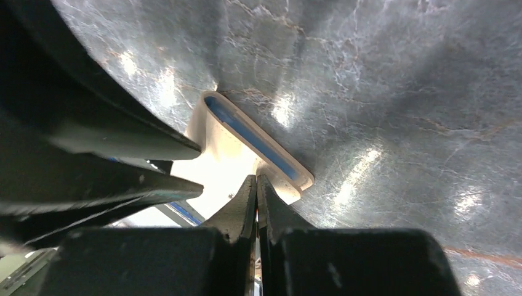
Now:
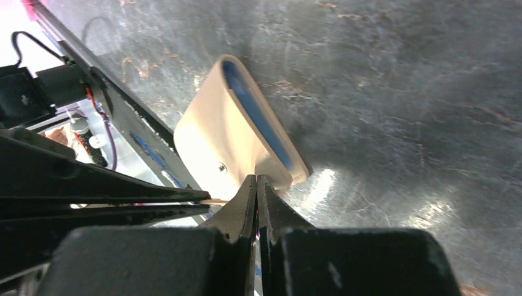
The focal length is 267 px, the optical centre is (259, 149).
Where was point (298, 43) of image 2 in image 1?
[267, 57]
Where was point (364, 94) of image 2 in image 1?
[331, 104]
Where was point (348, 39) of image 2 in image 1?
[316, 58]
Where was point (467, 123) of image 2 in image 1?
[415, 129]
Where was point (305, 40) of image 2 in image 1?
[273, 55]
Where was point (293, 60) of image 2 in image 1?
[262, 72]
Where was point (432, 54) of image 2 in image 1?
[388, 77]
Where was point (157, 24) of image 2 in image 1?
[96, 23]
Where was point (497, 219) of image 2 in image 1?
[435, 195]
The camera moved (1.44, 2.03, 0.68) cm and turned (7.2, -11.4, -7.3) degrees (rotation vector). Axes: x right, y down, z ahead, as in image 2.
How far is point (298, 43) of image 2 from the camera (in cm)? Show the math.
Match in image 1: (267, 57)
Lens distortion: small
Without the rotation = (267, 57) rotated by (-7.2, 11.4, 7.3) degrees = (330, 96)
Disparity in y = 96 - 43 = 53 px
Pixels from centre = 96 - 149 = -53 px
Depth = (focal length * move down - pixels from centre * move ahead) / disparity = (267 * 2.03 - (-53) * 0.68) / 53 = (542.01 - (-36.04)) / 53 = 578.05 / 53 = 10.9 cm
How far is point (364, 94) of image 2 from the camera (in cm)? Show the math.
Match in image 1: (331, 104)
Lens distortion: small
Without the rotation = (331, 104) rotated by (-7.2, 11.4, 7.3) degrees = (394, 149)
Disparity in y = 149 - 94 = 55 px
Pixels from centre = 149 - 149 = 0 px
Depth = (focal length * move down - pixels from centre * move ahead) / disparity = (267 * 2.03 - 0 * 0.68) / 55 = (542.01 - 0) / 55 = 542.01 / 55 = 9.9 cm
